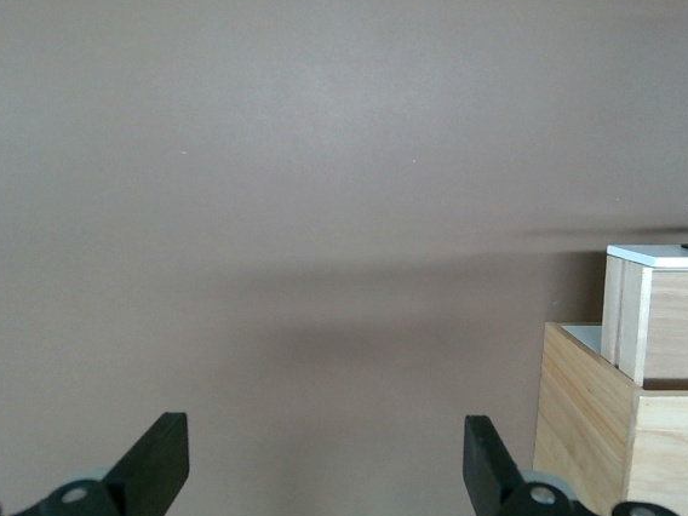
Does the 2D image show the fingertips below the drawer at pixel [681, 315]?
Yes.
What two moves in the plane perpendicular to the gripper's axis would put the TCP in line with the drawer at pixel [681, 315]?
The gripper should go 31.2 centimeters to the right and 2.5 centimeters down.
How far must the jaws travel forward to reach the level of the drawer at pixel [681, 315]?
Roughly 26.9 centimeters.
